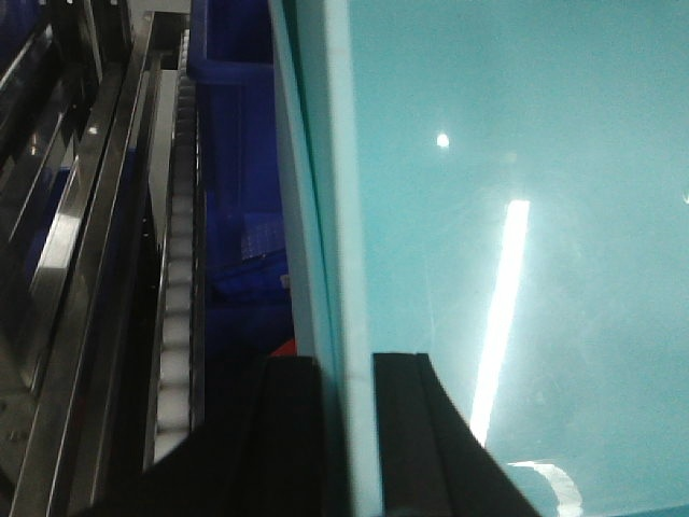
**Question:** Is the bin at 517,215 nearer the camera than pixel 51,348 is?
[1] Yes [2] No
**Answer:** [1]

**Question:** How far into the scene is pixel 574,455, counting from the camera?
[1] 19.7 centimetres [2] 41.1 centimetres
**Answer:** [1]

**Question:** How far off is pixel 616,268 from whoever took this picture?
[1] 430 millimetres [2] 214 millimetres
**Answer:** [2]

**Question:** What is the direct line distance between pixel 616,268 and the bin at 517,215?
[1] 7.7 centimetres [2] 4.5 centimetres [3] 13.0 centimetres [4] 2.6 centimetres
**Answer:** [2]

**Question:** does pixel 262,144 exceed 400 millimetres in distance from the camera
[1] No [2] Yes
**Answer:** [2]

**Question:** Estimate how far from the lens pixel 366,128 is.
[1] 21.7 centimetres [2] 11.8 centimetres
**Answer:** [1]

